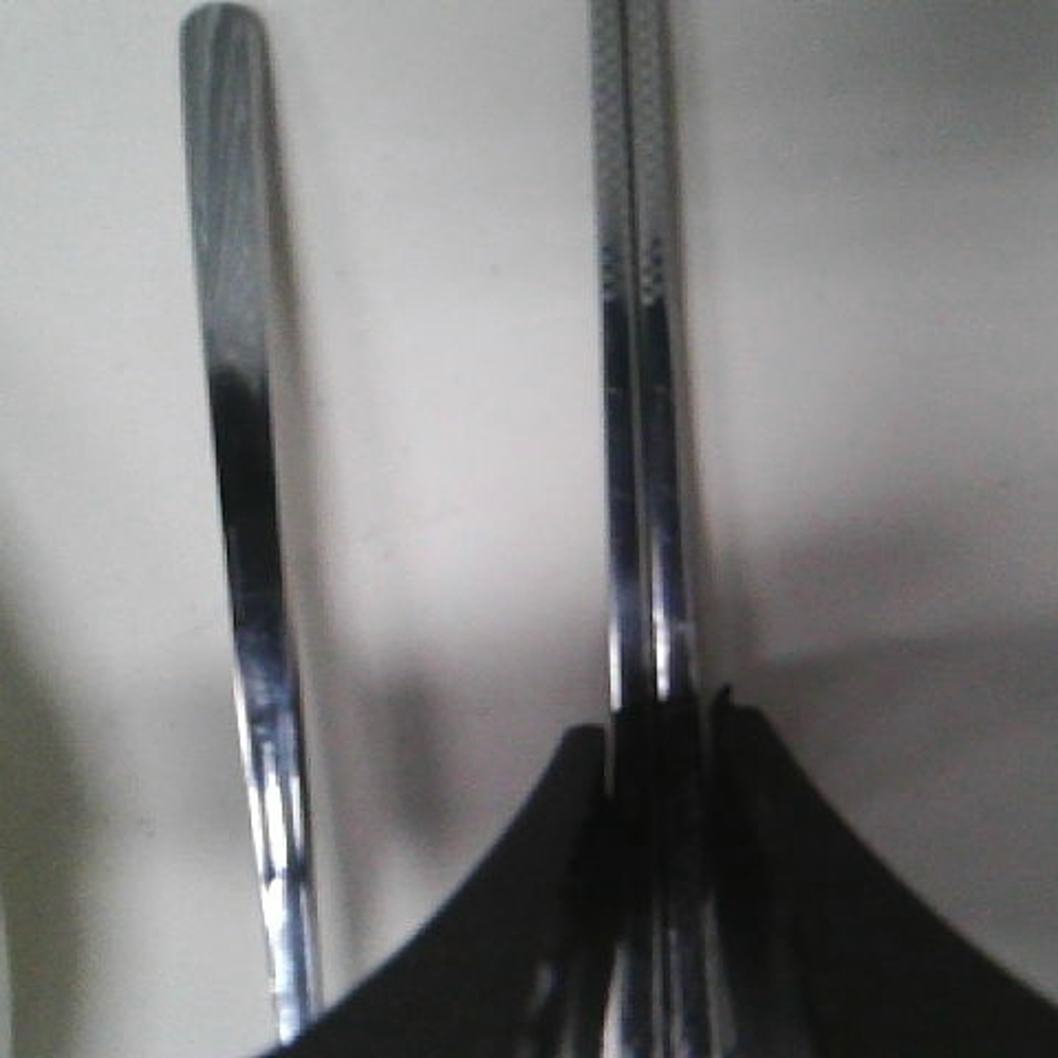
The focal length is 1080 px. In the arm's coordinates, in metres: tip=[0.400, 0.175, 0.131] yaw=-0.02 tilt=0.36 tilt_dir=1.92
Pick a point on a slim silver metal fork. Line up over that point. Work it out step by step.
Slim silver metal fork: at (223, 42)
Going straight down, the gripper lands at: (676, 794)
Offset right in the image: about -0.051 m
Offset up in the image: about 0.085 m
Image right, in the arm's axes = (cos(yaw), sin(yaw)) = (cos(-0.02), sin(-0.02)) = (1.000, -0.020)
Image up, in the arm's axes = (-sin(yaw), cos(yaw)) = (0.020, 1.000)
Move = offset right * image right + offset up * image up = -0.051 * (1.000, -0.020) + 0.085 * (0.020, 1.000) = (-0.049, 0.086) m
New position = tip + move = (0.400, 0.175) + (-0.049, 0.086) = (0.351, 0.261) m
Distance to move = sqrt((-0.049)^2 + 0.086^2) = 0.099 m
Lined up before moving (within 0.02 m)? 0.099 >= 0.02, so no
